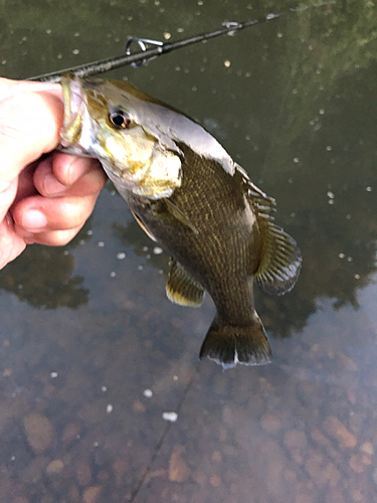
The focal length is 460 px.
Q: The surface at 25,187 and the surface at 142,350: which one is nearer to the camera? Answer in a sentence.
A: It's the surface at 25,187.
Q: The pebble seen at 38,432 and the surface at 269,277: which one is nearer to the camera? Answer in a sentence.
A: It's the surface at 269,277.
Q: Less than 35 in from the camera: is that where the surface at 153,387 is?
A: Yes
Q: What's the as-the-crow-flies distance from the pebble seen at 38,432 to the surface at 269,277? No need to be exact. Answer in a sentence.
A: They're about 14 in apart.
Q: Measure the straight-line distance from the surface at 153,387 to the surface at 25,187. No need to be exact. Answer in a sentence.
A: My estimate is 13 in.
